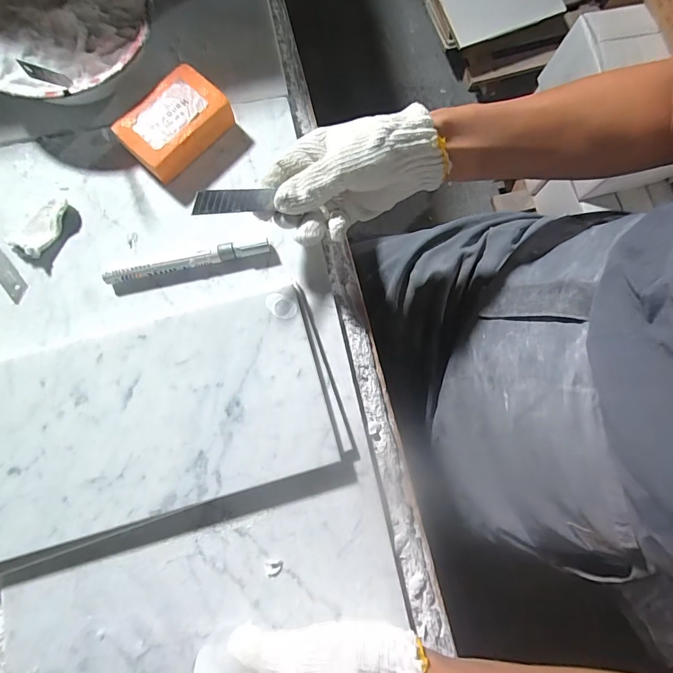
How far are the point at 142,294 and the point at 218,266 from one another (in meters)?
0.072

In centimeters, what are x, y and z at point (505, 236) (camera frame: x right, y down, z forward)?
(18.4, -10.9, 42.6)

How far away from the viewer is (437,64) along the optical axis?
1337mm

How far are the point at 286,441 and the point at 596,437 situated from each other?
22.5 centimetres

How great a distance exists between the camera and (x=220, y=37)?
0.399m

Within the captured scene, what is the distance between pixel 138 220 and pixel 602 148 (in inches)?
15.45

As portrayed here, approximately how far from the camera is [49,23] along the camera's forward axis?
0.347m

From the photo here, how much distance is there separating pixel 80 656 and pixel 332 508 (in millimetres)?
221

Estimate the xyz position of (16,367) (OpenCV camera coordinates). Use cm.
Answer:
(-26.1, 2.5, 31.9)

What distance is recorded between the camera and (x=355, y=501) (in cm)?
32.0

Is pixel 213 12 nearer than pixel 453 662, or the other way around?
pixel 453 662

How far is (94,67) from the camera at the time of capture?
353mm

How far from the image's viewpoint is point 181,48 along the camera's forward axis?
395 mm

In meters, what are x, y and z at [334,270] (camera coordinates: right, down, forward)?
(-0.002, -0.062, 0.371)

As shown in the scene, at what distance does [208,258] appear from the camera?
343 millimetres

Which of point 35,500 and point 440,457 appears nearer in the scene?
point 35,500

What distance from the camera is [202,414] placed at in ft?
1.023

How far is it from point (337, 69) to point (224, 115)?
1263mm

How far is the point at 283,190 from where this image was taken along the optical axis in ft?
0.963

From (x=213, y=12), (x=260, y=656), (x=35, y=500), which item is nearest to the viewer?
(x=260, y=656)

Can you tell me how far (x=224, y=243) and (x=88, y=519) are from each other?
0.244 meters

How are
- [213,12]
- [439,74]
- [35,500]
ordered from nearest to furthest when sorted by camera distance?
[35,500] < [213,12] < [439,74]
